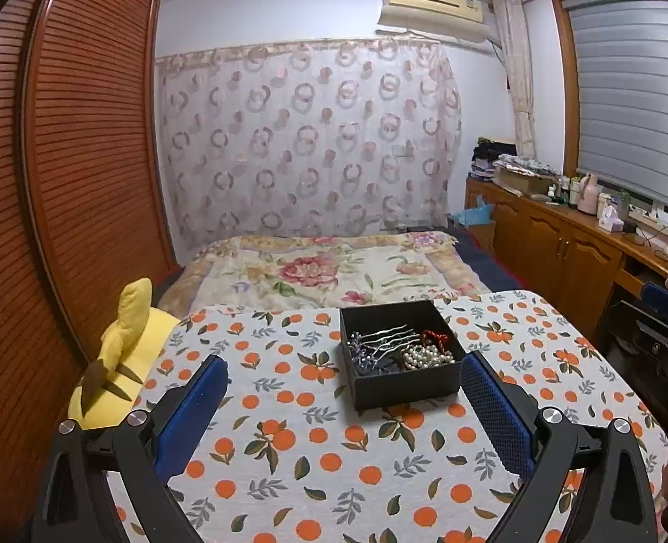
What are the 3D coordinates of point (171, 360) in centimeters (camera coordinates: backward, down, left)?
(-36.4, 13.0, 23.9)

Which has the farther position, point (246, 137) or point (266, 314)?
point (246, 137)

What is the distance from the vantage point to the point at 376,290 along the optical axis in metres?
1.09

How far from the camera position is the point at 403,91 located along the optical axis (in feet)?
6.05

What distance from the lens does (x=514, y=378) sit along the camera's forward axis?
0.31m

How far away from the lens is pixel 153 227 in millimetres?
1092

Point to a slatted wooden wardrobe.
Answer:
(62, 165)

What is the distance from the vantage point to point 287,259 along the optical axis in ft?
4.49

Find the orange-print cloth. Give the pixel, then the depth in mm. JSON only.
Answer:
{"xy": [299, 462], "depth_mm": 239}

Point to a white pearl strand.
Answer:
(428,357)

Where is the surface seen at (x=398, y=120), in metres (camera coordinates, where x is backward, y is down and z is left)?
(-1.948, -1.147, -0.480)

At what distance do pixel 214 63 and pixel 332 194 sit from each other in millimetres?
1415

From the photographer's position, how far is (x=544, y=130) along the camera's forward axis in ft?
5.16

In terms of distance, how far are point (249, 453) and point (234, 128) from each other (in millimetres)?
2137

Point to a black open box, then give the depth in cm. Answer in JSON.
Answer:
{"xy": [406, 390], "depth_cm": 28.8}

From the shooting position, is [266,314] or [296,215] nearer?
[266,314]

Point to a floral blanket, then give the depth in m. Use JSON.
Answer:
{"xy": [325, 268], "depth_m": 1.269}

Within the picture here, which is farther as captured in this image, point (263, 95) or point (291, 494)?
point (263, 95)

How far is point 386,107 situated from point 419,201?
2.609 feet

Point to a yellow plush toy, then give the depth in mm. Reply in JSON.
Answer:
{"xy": [123, 353], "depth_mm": 477}

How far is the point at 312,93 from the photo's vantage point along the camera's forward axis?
5.991ft

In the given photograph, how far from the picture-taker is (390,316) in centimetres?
38.8

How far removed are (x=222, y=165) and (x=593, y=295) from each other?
8.231 ft
